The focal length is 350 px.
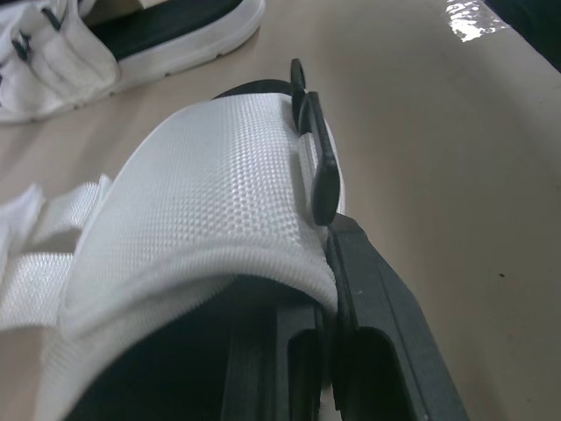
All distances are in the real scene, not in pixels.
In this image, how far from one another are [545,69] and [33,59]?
31.3 cm

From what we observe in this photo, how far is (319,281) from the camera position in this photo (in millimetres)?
59

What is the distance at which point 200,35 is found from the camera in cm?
24.0

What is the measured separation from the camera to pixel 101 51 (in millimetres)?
243

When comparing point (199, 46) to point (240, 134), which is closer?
point (240, 134)

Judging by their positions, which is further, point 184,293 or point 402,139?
point 402,139

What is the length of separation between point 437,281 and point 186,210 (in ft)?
0.279

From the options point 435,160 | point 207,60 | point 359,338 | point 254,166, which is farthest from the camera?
point 207,60

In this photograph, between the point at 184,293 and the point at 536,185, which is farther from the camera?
the point at 536,185

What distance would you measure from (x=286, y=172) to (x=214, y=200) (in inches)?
0.72

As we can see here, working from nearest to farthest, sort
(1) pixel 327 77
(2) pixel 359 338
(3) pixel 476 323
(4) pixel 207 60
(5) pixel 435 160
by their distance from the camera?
(2) pixel 359 338 → (3) pixel 476 323 → (5) pixel 435 160 → (1) pixel 327 77 → (4) pixel 207 60

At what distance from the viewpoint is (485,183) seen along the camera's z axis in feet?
0.423

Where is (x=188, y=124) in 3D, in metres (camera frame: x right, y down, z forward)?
(-0.031, -0.028, 0.114)

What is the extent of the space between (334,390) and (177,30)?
0.831ft

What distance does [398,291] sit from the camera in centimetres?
6.2

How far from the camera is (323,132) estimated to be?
0.236ft

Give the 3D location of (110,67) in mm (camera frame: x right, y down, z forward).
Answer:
(-125, -104, 250)

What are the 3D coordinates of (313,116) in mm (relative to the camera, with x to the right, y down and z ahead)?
(8, -22, 82)

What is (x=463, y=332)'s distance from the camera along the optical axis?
0.100 metres

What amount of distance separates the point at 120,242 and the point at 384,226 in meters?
0.091

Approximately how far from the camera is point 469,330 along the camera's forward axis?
0.328 ft

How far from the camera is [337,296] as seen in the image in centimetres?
6.1
